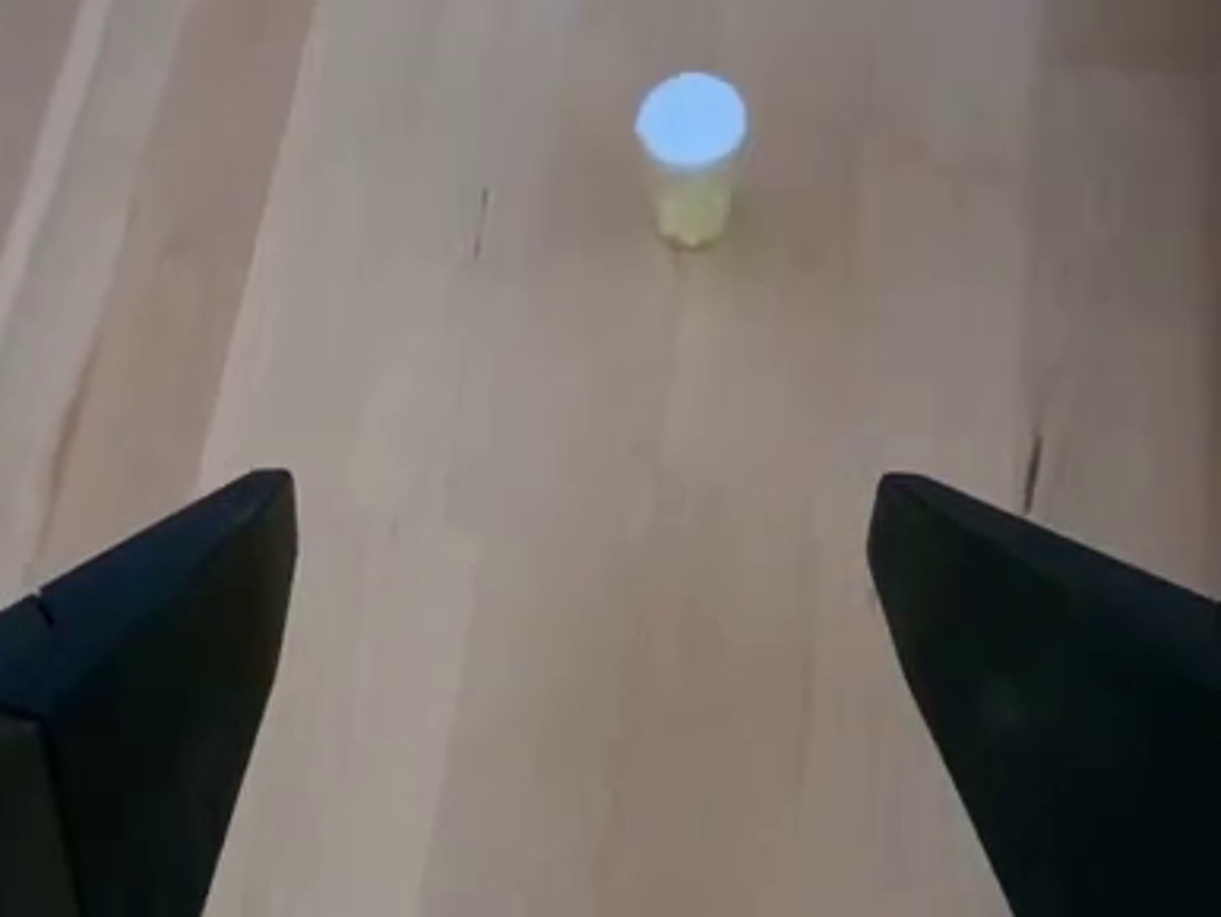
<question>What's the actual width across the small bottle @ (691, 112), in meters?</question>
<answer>0.021 m, roughly.</answer>
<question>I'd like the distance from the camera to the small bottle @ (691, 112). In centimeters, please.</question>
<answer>The camera is 25.4 cm from the small bottle @ (691, 112).</answer>
